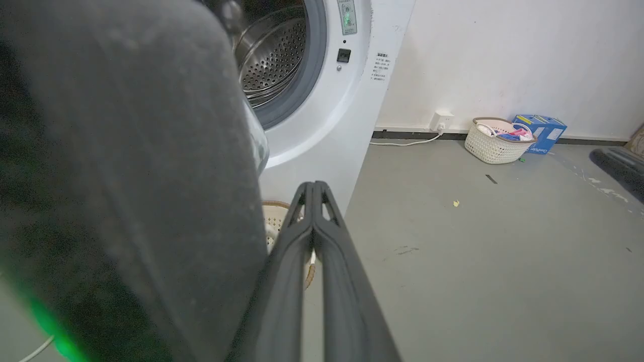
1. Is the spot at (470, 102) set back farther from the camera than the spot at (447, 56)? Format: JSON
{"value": true}
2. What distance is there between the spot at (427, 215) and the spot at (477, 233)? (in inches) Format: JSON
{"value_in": 6.7}
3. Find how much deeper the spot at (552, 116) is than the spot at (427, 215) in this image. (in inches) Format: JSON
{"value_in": 21.5}
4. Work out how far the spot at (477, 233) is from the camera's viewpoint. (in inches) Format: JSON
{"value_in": 32.3}
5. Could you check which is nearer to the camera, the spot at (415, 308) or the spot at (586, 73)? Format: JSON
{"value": "spot at (415, 308)"}
